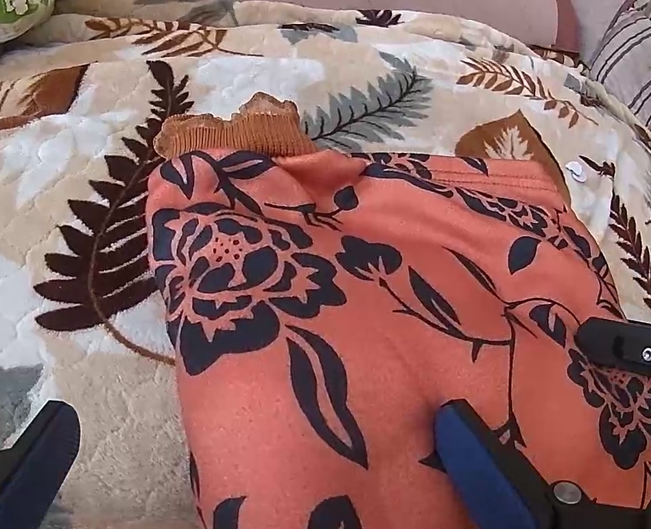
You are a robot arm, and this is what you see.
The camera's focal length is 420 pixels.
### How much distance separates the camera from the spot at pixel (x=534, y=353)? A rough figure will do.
131 mm

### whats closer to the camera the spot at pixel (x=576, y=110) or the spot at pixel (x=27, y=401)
the spot at pixel (x=27, y=401)

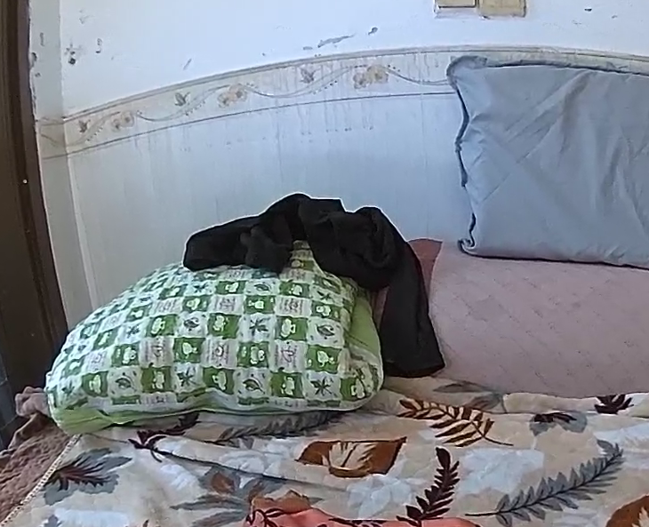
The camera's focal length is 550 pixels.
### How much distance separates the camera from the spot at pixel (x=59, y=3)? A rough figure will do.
1233 mm

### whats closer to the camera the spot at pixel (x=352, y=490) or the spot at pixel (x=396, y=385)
the spot at pixel (x=352, y=490)

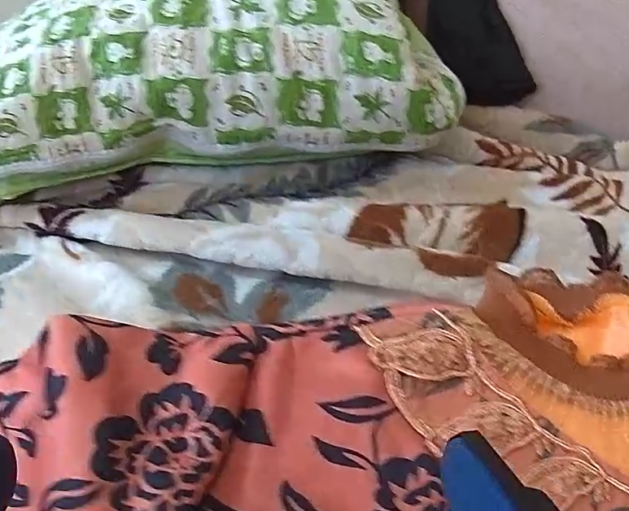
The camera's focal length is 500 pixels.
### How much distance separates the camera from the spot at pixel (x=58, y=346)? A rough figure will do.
221 mm

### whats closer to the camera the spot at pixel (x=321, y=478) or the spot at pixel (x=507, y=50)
the spot at pixel (x=321, y=478)

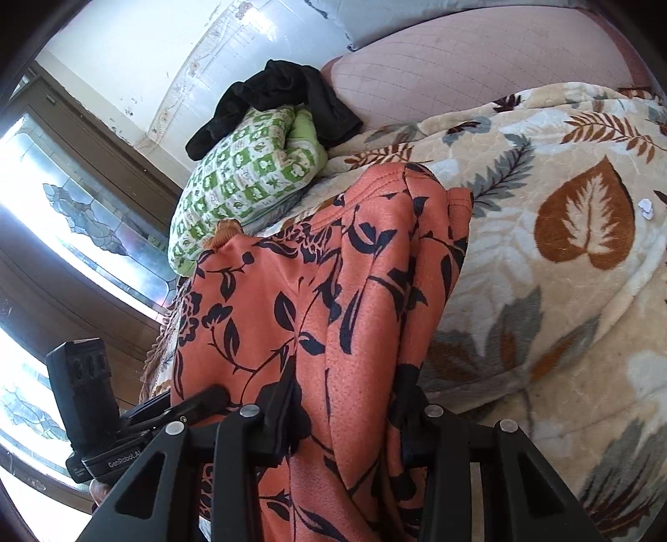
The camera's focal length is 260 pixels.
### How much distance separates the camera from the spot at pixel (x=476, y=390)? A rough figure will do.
151 mm

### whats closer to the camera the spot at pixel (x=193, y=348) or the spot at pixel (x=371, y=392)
the spot at pixel (x=371, y=392)

